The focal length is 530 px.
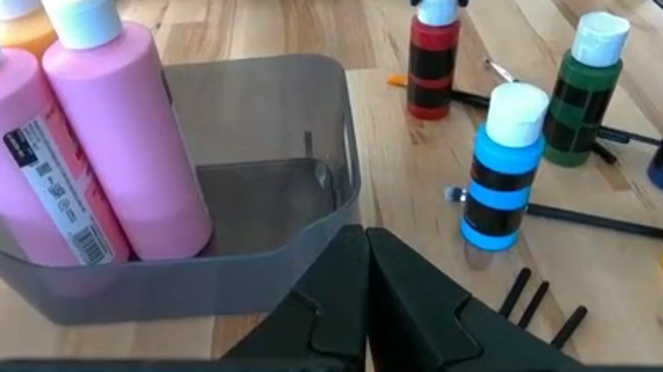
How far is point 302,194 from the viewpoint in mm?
352

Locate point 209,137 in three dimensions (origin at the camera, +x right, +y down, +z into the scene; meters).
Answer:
(-0.084, -0.033, 0.360)

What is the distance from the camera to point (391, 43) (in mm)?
485

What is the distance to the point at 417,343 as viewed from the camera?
68mm

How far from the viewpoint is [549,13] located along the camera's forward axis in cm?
50.7

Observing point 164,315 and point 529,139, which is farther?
point 164,315

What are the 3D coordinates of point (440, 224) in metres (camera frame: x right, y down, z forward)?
(0.067, 0.023, 0.329)

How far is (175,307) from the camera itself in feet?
0.92

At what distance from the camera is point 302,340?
6.3 cm

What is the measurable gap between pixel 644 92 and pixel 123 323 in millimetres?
406

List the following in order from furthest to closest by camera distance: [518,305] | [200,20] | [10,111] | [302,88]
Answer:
[200,20], [302,88], [518,305], [10,111]

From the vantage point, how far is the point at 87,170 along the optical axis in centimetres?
25.9

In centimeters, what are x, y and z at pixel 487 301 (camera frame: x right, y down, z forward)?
(8.4, 6.2, 28.9)

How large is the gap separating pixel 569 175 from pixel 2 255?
33.0cm

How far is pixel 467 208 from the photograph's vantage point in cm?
30.5

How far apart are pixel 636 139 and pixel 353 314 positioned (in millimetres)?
364

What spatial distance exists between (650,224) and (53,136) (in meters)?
0.33

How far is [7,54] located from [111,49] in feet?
0.15

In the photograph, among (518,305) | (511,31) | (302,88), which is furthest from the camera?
(511,31)

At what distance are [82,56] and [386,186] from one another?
0.667 ft

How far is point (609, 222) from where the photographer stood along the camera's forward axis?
12.54 inches

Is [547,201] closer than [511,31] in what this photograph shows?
Yes

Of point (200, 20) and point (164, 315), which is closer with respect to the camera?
point (164, 315)
